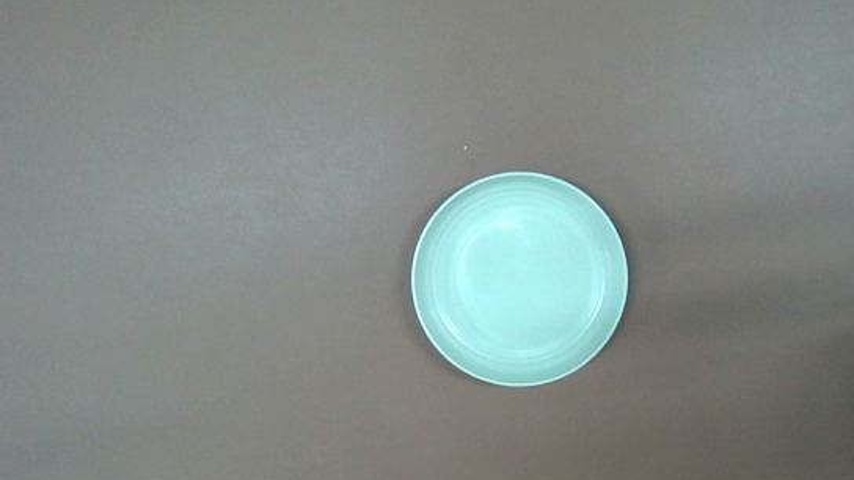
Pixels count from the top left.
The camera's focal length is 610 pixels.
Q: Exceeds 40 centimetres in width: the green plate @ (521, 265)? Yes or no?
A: No
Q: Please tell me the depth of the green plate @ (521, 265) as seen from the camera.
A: Roughly 54.0 centimetres.
